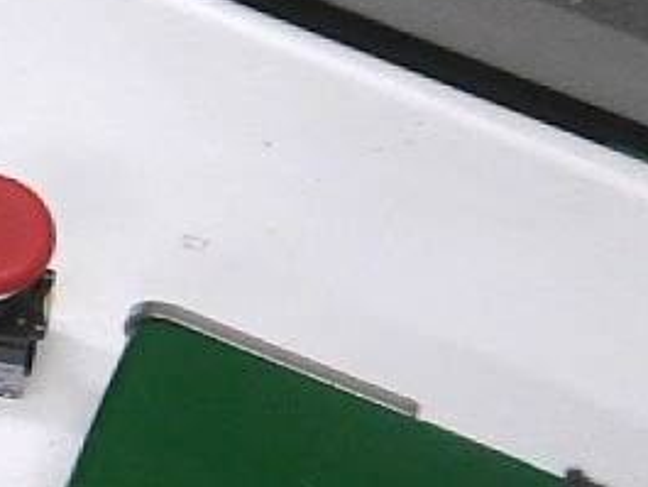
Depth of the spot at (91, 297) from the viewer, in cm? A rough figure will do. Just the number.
39
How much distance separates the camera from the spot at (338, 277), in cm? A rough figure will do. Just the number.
42
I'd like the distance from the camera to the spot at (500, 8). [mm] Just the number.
461
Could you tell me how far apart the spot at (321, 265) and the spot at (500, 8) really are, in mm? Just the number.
119
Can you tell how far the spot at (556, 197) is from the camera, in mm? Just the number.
473
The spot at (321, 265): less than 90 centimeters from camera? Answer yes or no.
yes
